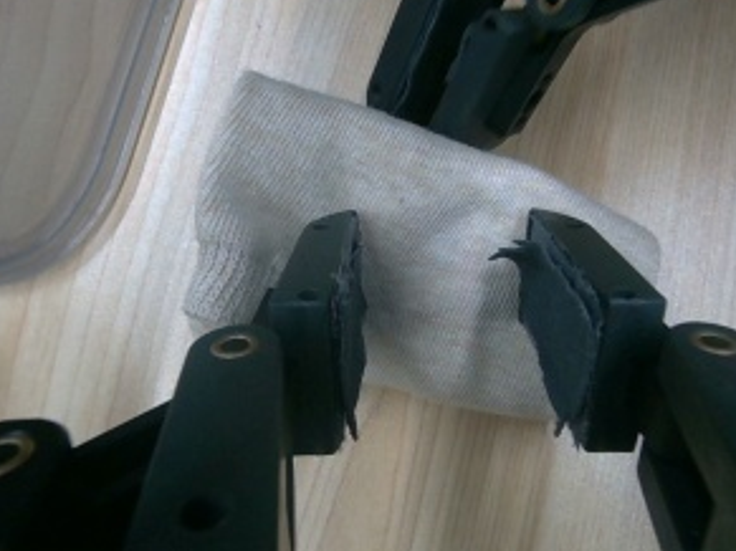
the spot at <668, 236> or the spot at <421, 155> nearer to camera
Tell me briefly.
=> The spot at <421, 155> is nearer the lens.
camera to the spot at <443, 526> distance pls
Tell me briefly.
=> Roughly 124 mm.
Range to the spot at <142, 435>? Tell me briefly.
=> Its depth is about 68 mm.
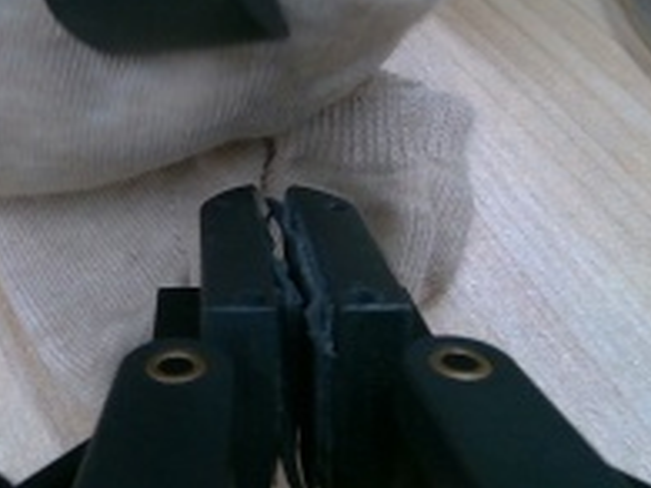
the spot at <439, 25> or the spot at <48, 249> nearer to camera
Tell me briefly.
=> The spot at <48, 249> is nearer the lens.
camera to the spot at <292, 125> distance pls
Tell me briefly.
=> Roughly 97 mm.
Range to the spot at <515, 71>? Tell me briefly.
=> Its depth is about 140 mm.
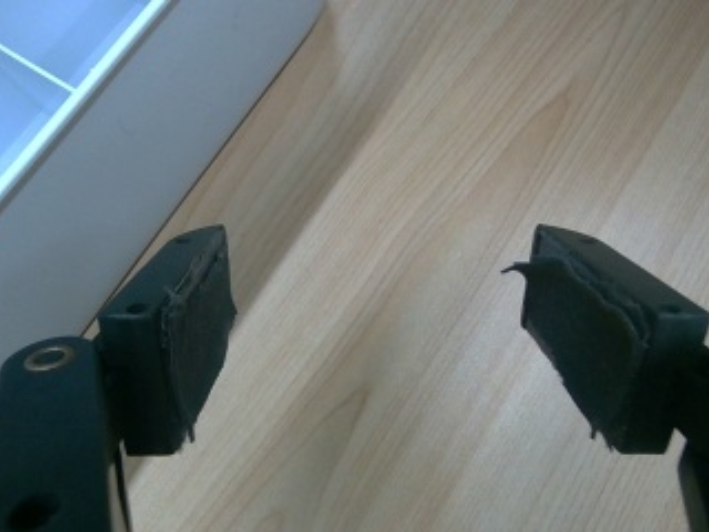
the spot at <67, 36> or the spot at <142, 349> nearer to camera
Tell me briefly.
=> The spot at <142, 349> is nearer the lens.
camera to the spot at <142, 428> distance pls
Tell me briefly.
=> Roughly 75 mm.
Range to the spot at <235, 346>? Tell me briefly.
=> Its depth is about 171 mm.
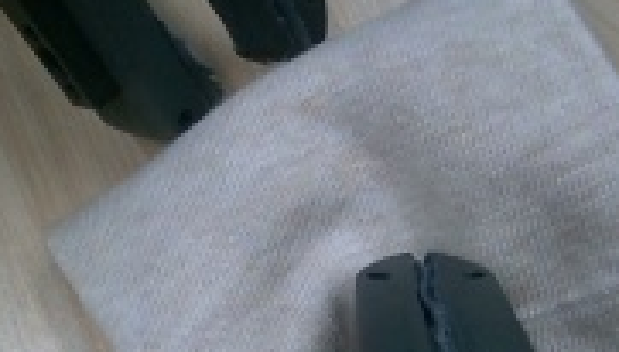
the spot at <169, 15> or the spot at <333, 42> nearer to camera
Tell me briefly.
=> The spot at <333, 42> is nearer the lens.
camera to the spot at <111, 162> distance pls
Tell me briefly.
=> Roughly 142 mm.
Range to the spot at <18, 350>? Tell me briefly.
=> Its depth is about 123 mm.
